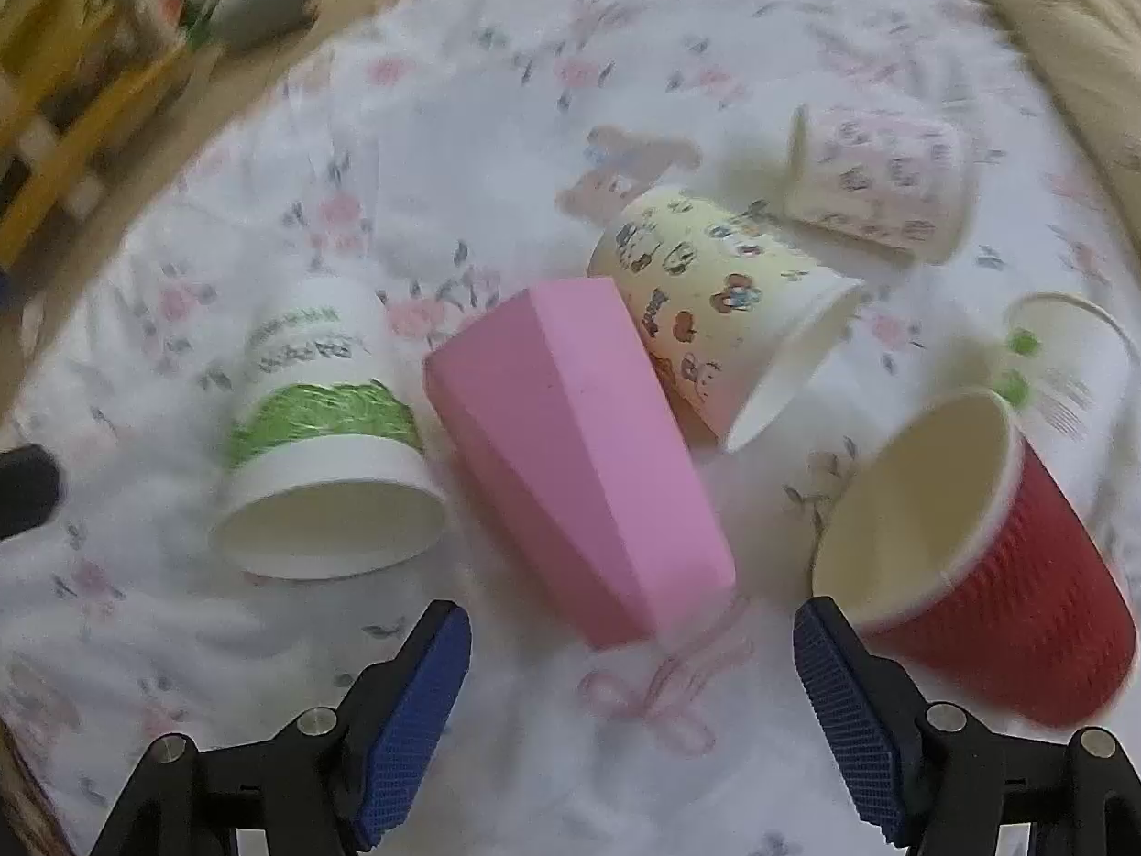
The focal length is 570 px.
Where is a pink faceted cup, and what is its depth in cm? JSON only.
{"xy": [584, 458], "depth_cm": 13.8}
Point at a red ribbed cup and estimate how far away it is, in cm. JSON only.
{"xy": [1005, 577], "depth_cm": 11.9}
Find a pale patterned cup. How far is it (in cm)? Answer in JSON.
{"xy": [882, 183], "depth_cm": 18.4}
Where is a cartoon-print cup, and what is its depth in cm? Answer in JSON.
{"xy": [721, 312], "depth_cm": 14.8}
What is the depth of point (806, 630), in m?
0.109
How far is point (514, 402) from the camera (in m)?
0.139
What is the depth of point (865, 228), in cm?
20.3
